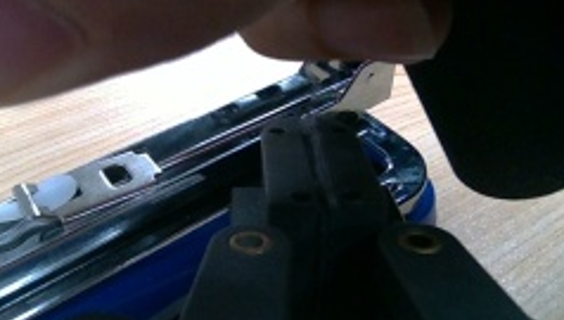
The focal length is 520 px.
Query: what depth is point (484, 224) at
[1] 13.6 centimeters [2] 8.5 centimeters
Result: 1
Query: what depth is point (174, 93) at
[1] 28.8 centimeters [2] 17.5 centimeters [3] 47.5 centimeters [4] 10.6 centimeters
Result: 2
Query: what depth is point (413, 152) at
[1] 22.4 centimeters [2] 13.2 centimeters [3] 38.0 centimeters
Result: 2
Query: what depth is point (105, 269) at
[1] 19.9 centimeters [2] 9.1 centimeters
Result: 2
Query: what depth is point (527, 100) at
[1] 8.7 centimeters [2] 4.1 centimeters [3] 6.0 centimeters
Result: 3
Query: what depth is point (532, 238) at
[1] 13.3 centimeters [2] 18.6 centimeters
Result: 1
